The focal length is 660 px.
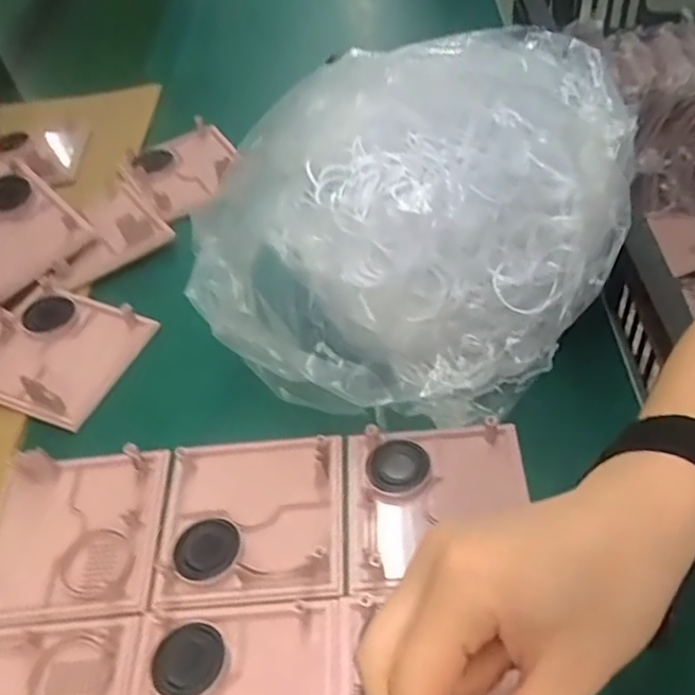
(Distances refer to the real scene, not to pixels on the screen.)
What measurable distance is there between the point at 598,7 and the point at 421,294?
66.4cm

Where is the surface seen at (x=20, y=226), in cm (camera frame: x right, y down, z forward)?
(-27.0, -9.9, 58.0)

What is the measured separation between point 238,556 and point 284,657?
67mm

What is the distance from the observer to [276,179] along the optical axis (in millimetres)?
443

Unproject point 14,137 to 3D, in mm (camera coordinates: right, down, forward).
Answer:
(-346, -217, 736)

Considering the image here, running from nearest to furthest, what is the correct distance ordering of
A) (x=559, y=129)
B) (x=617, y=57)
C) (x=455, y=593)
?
(x=455, y=593), (x=559, y=129), (x=617, y=57)

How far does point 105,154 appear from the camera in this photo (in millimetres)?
689

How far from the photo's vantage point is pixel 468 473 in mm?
399

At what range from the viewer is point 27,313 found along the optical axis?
52.6 centimetres

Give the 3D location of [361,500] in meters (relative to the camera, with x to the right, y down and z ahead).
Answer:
(0.009, 0.092, 0.393)

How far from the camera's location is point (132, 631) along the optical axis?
35.8 centimetres

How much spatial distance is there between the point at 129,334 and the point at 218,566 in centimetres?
22.2

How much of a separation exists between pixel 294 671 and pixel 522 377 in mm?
208

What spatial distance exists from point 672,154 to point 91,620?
2.686ft

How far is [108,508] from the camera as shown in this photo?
1.363ft

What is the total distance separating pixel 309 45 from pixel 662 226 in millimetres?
707

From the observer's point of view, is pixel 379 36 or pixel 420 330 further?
pixel 379 36

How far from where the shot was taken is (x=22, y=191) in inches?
23.07

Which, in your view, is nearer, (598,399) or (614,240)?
(614,240)

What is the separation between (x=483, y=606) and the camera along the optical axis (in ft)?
0.63

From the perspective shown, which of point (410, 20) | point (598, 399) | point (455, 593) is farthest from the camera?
point (410, 20)

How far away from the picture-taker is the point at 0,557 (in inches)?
15.62

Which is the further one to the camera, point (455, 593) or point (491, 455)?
point (491, 455)
